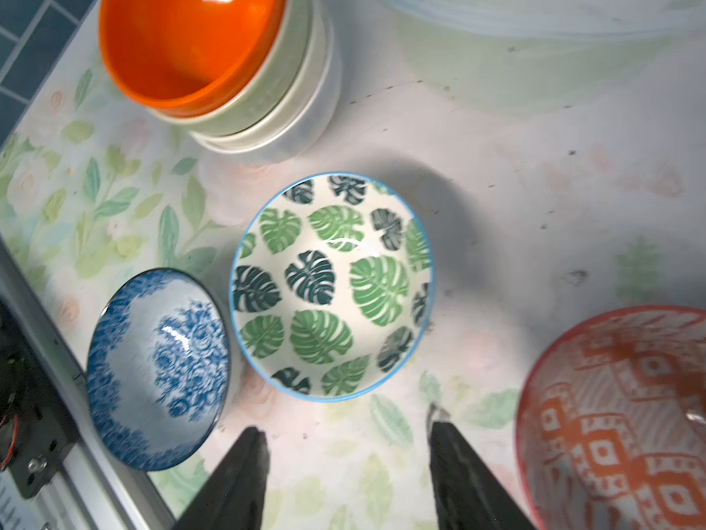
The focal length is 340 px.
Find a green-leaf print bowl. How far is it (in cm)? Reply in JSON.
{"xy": [330, 288], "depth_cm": 23.7}
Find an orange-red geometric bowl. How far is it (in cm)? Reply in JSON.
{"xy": [676, 423], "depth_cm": 16.7}
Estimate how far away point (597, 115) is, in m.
0.214
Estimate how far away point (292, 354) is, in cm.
20.9
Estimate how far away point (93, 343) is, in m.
0.236
